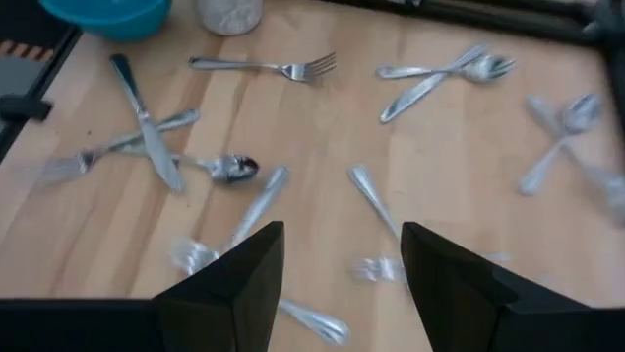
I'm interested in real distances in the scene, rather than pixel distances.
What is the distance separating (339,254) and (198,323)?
29.6cm

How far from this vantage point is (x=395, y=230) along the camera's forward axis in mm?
341

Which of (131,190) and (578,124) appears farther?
(578,124)

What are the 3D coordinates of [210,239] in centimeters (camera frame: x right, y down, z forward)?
(-10.4, 6.4, 32.6)

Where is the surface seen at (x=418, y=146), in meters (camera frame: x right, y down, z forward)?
(0.130, -0.036, 0.389)

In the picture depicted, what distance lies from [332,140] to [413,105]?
123 millimetres

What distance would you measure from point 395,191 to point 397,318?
13.3 centimetres

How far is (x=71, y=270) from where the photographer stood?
0.998 ft

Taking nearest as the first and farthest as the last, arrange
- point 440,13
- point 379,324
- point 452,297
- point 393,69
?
1. point 452,297
2. point 379,324
3. point 393,69
4. point 440,13

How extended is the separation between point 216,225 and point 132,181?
0.104 meters

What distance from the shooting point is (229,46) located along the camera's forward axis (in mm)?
427

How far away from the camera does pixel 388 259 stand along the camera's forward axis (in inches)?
13.02

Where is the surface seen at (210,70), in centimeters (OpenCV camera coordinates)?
(-13.1, -13.5, 41.0)

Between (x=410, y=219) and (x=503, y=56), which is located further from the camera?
(x=503, y=56)

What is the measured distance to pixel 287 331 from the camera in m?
0.298

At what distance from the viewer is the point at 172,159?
35.1 cm

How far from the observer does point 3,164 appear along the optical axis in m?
0.341

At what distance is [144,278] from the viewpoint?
307 millimetres

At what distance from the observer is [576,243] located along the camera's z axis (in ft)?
1.161

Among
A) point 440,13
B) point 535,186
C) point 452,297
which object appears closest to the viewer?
point 452,297

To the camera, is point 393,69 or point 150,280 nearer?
point 150,280

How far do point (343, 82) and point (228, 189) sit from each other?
0.664ft

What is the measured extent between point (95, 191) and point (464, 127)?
0.435 metres
